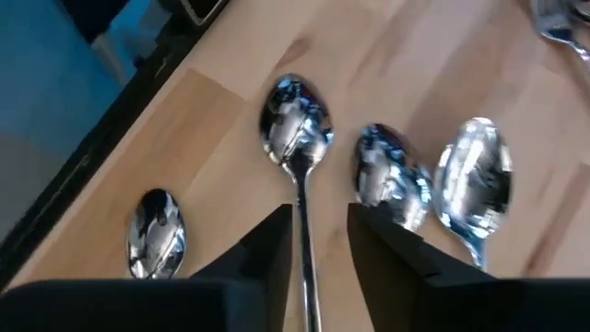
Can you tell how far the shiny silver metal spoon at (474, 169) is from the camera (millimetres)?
I'd say 161 millimetres.
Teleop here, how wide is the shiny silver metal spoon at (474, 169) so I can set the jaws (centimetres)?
Around 3.9 centimetres across.
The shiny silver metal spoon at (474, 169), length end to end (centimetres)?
My estimate is 6.9 centimetres.
